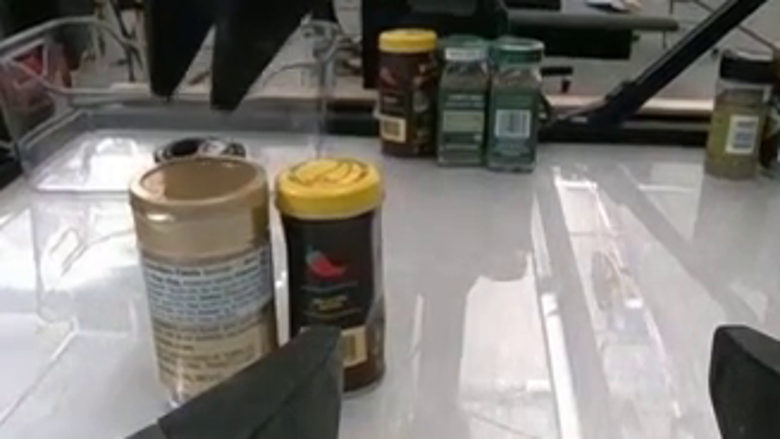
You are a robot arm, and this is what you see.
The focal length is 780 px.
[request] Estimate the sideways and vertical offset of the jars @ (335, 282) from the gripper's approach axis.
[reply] left: 6.8 centimetres, then down: 9.1 centimetres
